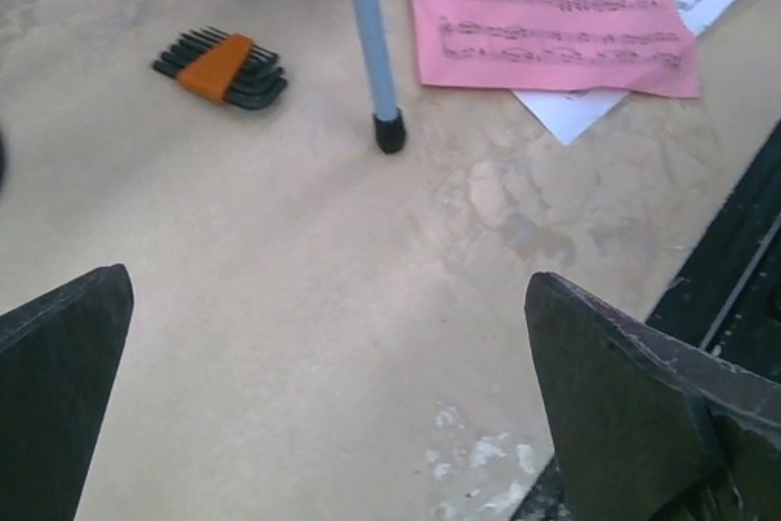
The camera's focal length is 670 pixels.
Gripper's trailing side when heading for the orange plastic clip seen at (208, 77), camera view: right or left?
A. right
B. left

A. right

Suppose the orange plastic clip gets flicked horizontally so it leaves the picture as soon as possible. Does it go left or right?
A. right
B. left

B. left

